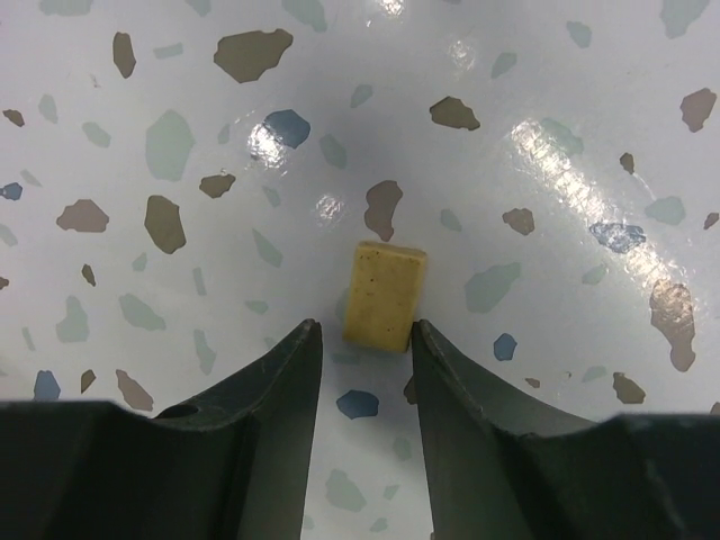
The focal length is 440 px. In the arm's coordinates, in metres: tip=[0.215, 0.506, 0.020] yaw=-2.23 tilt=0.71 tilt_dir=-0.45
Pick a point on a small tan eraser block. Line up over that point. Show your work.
Small tan eraser block: pixel (388, 272)
Going straight down, the gripper lands at: (364, 329)
Offset right in the picture ≈ 0.009 m
Offset up in the picture ≈ 0.021 m
Picture right, in the arm's axes = (cos(yaw), sin(yaw)) = (cos(-2.23), sin(-2.23)) = (-0.612, -0.790)
Picture up, in the arm's axes = (-sin(yaw), cos(yaw)) = (0.790, -0.612)
Move = offset right · picture right + offset up · picture up = 0.009 · (-0.612, -0.790) + 0.021 · (0.790, -0.612) = (0.011, -0.020) m
New position = tip + move = (0.215, 0.506) + (0.011, -0.020) = (0.226, 0.486) m
Length of the move = √(0.011² + (-0.020)²) = 0.023 m
Lined up before the move (within 0.02 m)? 0.023 ≥ 0.02, so no
